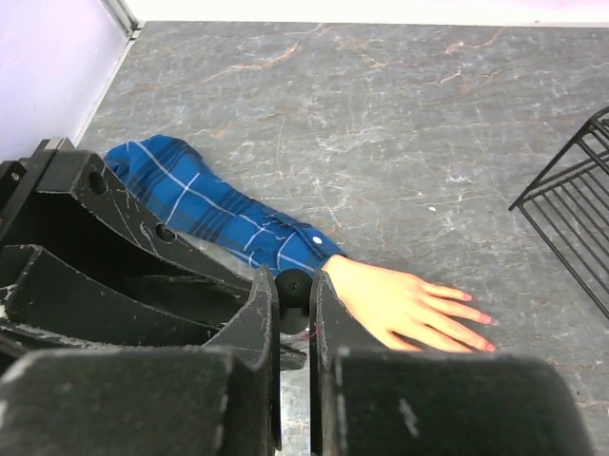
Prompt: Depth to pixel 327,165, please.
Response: 54.5 cm

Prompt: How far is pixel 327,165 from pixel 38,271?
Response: 47.0 cm

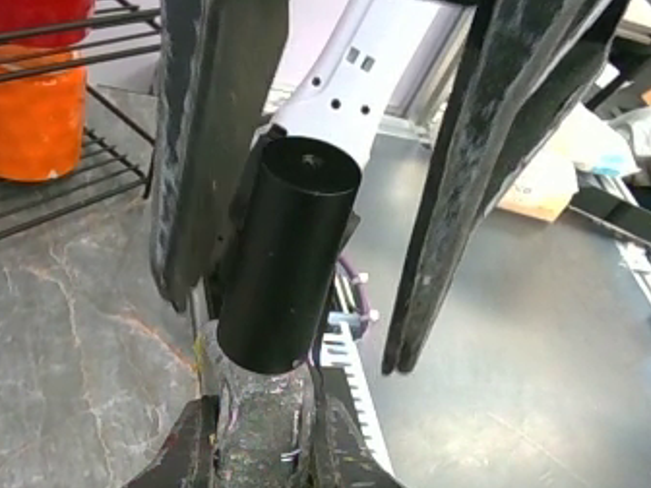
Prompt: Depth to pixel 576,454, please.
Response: 61.2 cm

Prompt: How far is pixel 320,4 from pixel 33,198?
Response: 35.4 cm

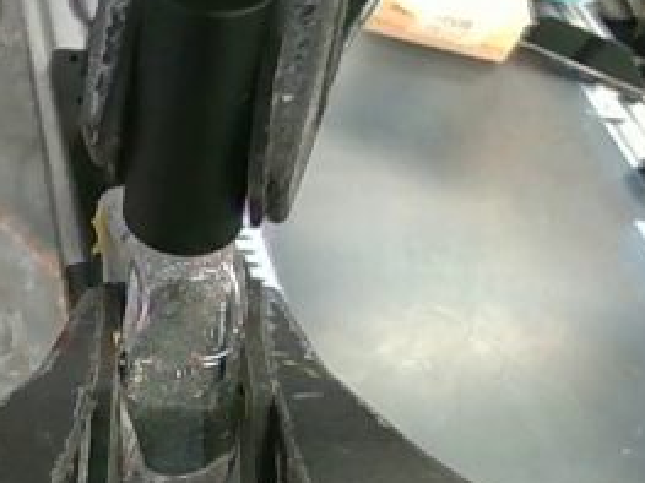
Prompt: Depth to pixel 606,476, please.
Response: 60.3 cm

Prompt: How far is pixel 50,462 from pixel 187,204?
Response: 3.9 cm

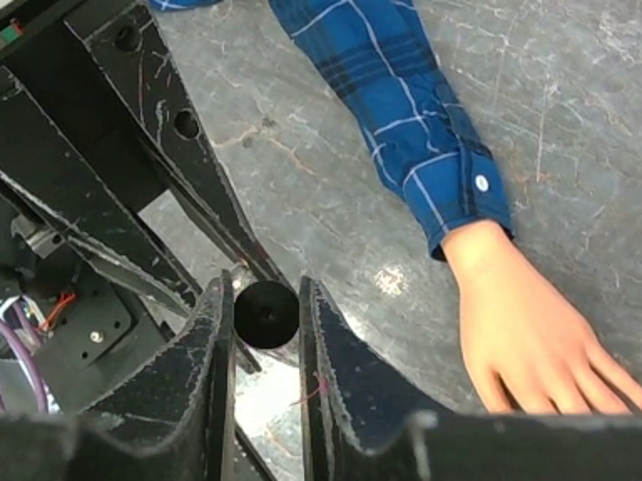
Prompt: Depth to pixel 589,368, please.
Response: 45.1 cm

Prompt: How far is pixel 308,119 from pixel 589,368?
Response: 30.1 cm

